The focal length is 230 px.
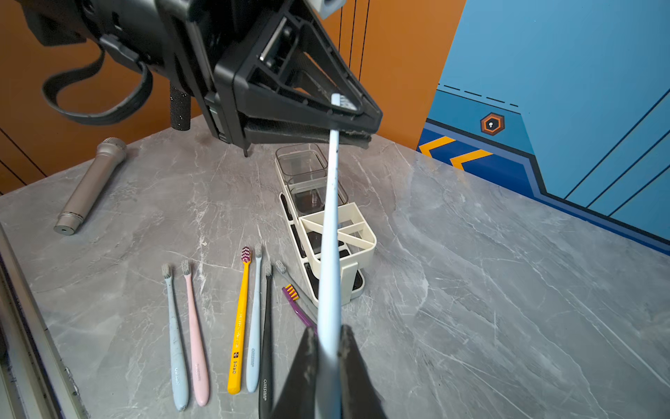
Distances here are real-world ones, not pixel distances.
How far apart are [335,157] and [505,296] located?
0.381 m

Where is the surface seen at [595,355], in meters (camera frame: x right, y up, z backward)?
(0.357, -0.187, -0.313)

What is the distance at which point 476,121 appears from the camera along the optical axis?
52.3cm

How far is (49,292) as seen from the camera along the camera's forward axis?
1.101 ft

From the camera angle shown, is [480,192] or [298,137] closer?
[298,137]

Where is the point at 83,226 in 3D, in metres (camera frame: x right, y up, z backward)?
(-0.432, -0.036, -0.414)

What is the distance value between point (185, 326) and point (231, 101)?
1.034ft

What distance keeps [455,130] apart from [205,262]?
0.588 meters

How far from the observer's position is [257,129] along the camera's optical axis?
142mm

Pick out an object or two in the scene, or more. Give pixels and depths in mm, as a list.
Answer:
- slim light-blue plastic toothbrush [331,217]: 128 mm

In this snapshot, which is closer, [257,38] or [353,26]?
[257,38]

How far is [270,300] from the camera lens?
13.29 inches

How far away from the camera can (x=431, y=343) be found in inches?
12.31

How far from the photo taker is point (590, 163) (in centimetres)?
44.4

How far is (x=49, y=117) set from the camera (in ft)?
1.642

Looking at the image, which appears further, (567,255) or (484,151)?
(484,151)

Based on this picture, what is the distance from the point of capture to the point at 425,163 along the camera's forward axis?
586 millimetres

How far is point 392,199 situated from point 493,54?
318 mm
